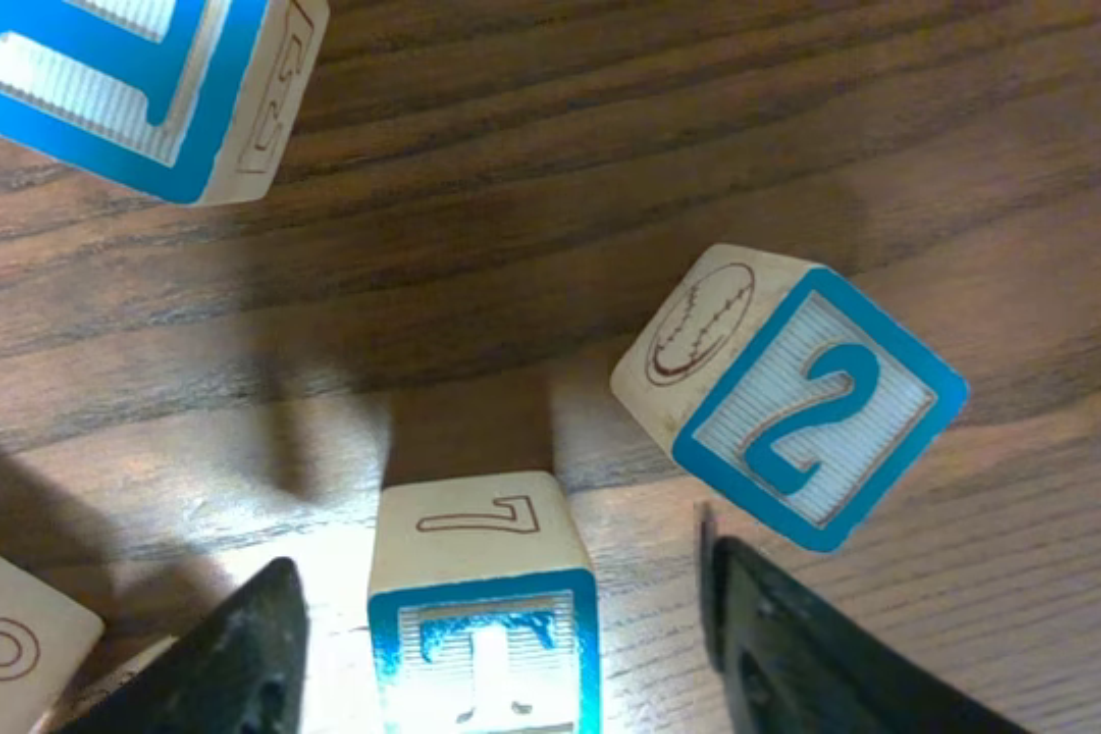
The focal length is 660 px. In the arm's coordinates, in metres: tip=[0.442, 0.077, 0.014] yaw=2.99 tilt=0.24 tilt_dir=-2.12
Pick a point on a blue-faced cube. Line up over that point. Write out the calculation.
Blue-faced cube: at (482, 588)
Going straight down, the gripper lands at: (490, 606)
Gap right in the image ≈ -0.001 m
Gap up in the image ≈ 0.007 m
Image right, in the arm's axes = (cos(yaw), sin(yaw)) = (cos(2.99), sin(2.99)) = (-0.989, 0.151)
Image up, in the arm's axes = (-sin(yaw), cos(yaw)) = (-0.151, -0.989)
Move = gap right × image right + gap up × image up = -0.001 × (-0.989, 0.151) + 0.007 × (-0.151, -0.989) = (0.000, -0.007) m
New position = tip + move = (0.442, 0.077) + (0.000, -0.007) = (0.442, 0.070) m
Distance to move = √(0.000² + (-0.007)²) = 0.007 m
Already lined up (within 0.02 m)? 0.007 < 0.02, so yes
